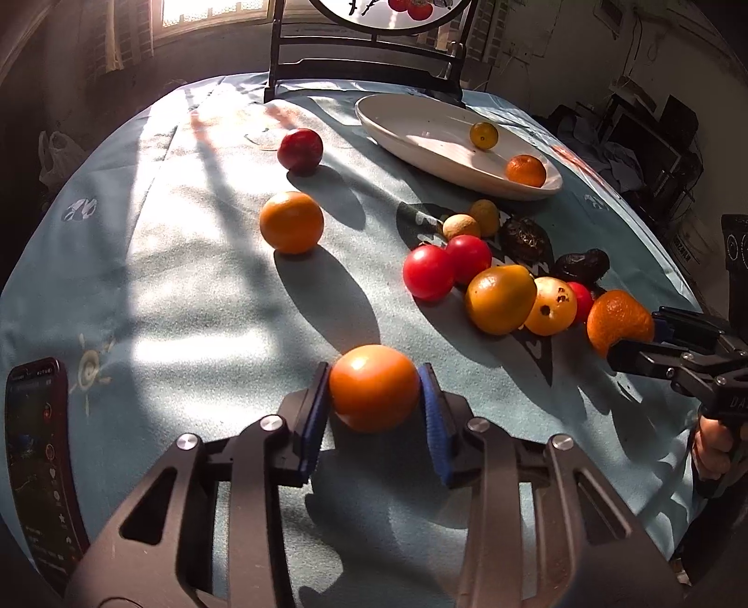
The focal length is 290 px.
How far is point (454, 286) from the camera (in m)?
0.17
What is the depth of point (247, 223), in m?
0.18
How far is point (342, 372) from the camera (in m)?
0.10
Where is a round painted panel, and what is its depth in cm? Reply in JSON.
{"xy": [365, 70], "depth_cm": 40.4}
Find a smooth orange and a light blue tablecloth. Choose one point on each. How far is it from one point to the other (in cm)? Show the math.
Smooth orange: at (374, 393), depth ≈ 9.6 cm
Light blue tablecloth: at (187, 304), depth ≈ 13.4 cm
Offset in the image plane ≈ 10.7 cm
Depth offset = 13.4 - 9.6 = 3.8 cm
Distance = sqrt(offset in the image plane^2 + depth offset^2) = sqrt(10.7^2 + 3.8^2) = 11.4 cm
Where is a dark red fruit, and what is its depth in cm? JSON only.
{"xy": [300, 150], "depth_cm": 20.8}
